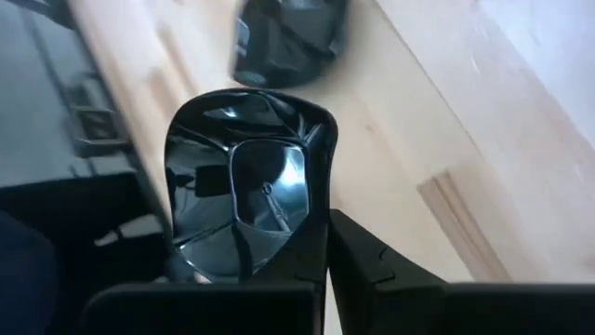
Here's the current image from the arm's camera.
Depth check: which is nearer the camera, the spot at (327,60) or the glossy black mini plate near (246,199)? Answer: It's the glossy black mini plate near (246,199).
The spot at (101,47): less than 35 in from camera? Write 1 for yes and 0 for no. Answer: 1
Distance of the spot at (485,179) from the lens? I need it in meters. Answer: Its depth is about 0.181 m.
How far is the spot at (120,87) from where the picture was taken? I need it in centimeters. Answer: Looks like 38.0 cm.
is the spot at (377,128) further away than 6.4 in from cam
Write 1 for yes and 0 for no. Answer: 1
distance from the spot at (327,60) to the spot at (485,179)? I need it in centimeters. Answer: I'd say 12.7 cm.
